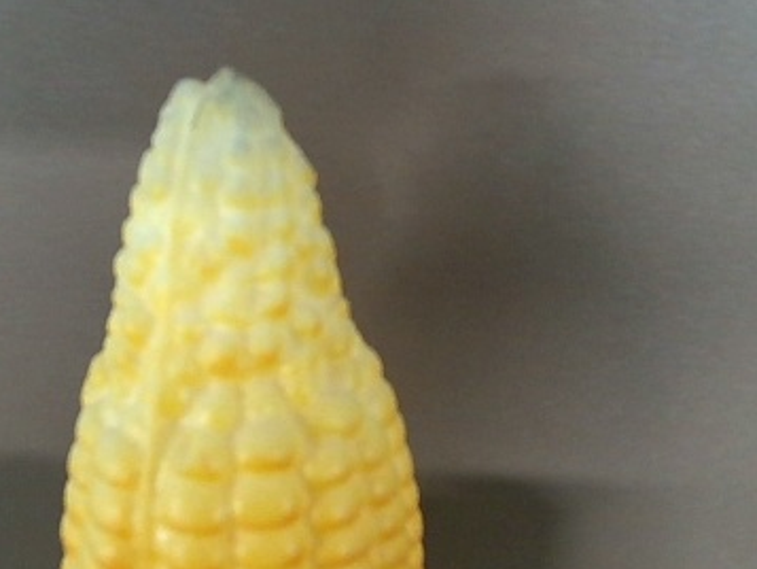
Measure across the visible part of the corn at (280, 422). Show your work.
Real span ≈ 3.7 cm
Edges: (77, 431), (399, 418)
Span in pixels = √((399 − 77)² + (431 − 418)²) = 322 px
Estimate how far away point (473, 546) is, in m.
0.149
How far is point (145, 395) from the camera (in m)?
0.088
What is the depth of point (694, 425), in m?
0.133
